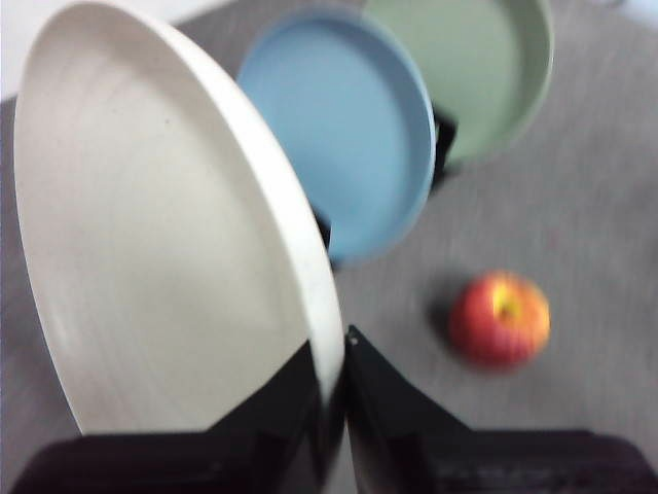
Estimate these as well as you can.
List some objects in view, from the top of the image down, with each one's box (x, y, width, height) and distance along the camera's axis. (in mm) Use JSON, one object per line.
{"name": "green plate", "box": [365, 0, 188, 166], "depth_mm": 427}
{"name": "blue plate", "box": [239, 9, 196, 252], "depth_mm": 364}
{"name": "red apple", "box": [449, 272, 101, 95], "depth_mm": 338}

